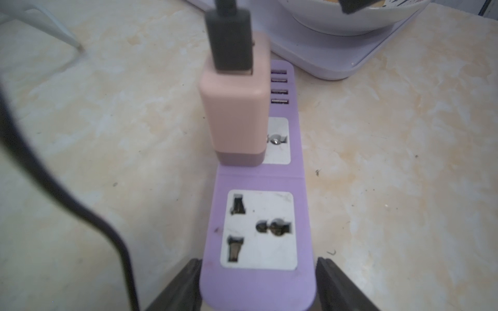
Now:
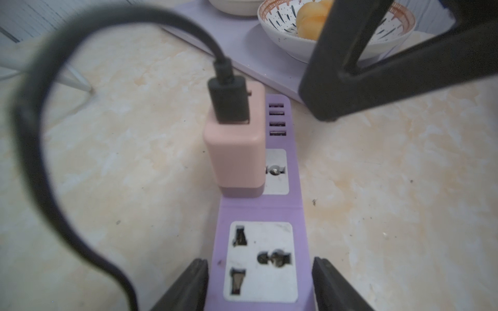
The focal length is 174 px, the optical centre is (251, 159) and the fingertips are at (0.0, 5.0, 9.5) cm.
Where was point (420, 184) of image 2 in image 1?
[424, 159]
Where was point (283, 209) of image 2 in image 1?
[284, 179]
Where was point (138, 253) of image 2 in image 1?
[136, 214]
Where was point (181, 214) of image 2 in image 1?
[181, 179]
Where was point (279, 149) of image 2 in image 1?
[281, 118]
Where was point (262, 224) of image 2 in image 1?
[262, 193]
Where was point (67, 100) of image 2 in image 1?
[53, 57]
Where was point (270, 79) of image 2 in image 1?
[275, 43]
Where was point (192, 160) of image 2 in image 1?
[191, 126]
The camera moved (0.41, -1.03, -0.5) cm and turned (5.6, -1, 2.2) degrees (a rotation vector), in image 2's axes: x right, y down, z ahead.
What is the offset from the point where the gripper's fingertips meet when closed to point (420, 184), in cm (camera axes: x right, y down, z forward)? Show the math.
Match in image 1: (424, 159)
Lens distortion: small, but non-square pixels can throw off triangulation
Depth by eye ≈ 13.7 cm
Right of the camera = (x − centre x) × depth / focal length = (420 − 251) × 13.7 / 174 = 13.3 cm
Down from the camera = (y − centre y) × depth / focal length = (184 − 159) × 13.7 / 174 = 2.0 cm
Offset = (right, down, depth) − fingertips = (13.3, 2.0, 13.7) − (0.0, 5.0, 9.5) = (13.3, -3.0, 4.2) cm
If I closed now, would that point be between the fingertips? no
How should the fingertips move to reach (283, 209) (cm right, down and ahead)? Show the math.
Match in image 1: (284, 179)
Lens distortion: small, but non-square pixels can throw off triangulation
Depth by eye ≈ 9.0 cm
Right of the camera = (x − centre x) × depth / focal length = (283 − 251) × 9.0 / 174 = 1.7 cm
Down from the camera = (y − centre y) × depth / focal length = (209 − 159) × 9.0 / 174 = 2.6 cm
Offset = (right, down, depth) − fingertips = (1.7, 2.6, 9.0) − (0.0, 5.0, 9.5) = (1.7, -2.4, -0.5) cm
If I closed now, would that point be between the fingertips? no
